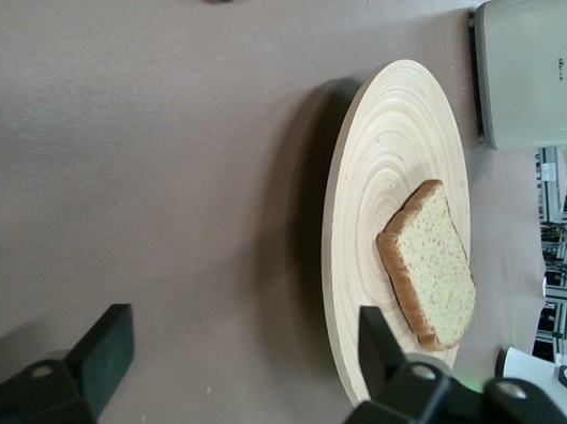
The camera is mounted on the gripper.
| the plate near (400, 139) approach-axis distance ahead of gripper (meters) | 0.228 |
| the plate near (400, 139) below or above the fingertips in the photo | above |
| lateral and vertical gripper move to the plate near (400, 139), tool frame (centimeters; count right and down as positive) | +12.9, -7.6 |
